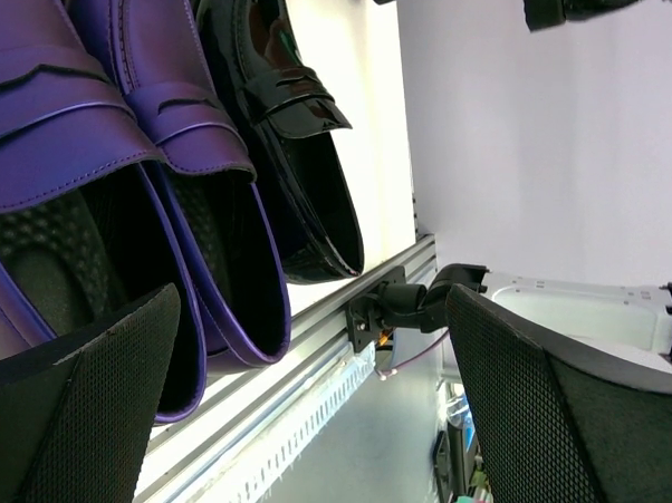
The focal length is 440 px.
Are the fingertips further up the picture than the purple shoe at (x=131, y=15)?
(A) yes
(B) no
B
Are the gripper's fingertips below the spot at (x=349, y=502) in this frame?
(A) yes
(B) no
B
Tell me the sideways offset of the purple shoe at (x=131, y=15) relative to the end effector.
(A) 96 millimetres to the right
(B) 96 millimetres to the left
B
